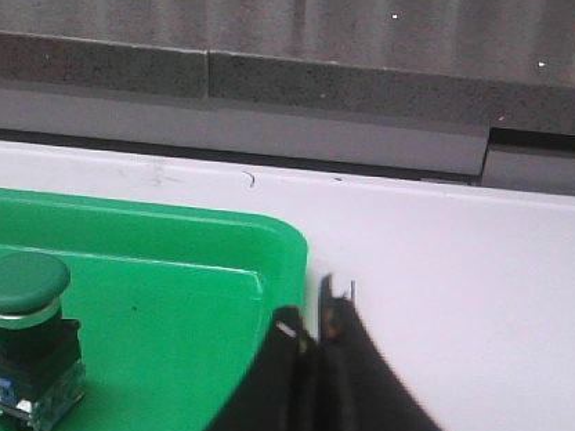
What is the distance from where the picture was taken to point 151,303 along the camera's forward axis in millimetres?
399

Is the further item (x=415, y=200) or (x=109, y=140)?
(x=109, y=140)

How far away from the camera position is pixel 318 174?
0.559 metres

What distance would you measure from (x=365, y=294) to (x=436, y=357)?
0.062 metres

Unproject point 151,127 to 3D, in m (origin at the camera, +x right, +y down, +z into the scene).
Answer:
(-0.113, -0.073, 0.564)

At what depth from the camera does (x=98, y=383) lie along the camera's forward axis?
1.124 ft

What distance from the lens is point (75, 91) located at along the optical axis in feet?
1.799

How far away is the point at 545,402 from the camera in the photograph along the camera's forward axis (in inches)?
13.84

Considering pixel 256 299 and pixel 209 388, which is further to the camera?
pixel 256 299

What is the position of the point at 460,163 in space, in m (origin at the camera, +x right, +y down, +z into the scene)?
(0.142, -0.042, 0.553)

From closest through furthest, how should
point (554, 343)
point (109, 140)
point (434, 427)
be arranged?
point (434, 427) → point (554, 343) → point (109, 140)

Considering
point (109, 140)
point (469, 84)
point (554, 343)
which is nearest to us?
point (554, 343)

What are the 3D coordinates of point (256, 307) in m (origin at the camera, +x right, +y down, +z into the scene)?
(-0.018, 0.053, 0.403)

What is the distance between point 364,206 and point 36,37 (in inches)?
11.05

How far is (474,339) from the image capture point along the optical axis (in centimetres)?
39.2

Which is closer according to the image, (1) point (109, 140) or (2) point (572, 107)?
(2) point (572, 107)

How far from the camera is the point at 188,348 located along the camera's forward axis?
368mm

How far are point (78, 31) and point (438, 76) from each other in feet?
0.927

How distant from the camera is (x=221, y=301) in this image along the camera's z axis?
0.404m

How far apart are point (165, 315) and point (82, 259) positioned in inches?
3.10

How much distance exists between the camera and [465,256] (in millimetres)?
466

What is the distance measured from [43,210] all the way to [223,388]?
172 mm

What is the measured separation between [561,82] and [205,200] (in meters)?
0.283
